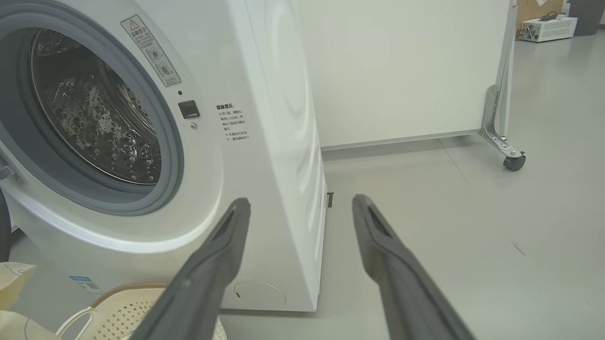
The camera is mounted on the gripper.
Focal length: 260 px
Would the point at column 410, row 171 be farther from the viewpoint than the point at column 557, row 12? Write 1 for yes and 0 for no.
0
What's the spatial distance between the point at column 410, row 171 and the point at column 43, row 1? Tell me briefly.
About 0.971 m apart.
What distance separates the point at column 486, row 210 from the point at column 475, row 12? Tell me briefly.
Somewhere around 0.585 m.
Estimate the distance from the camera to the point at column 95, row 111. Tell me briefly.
It's about 0.511 m away.
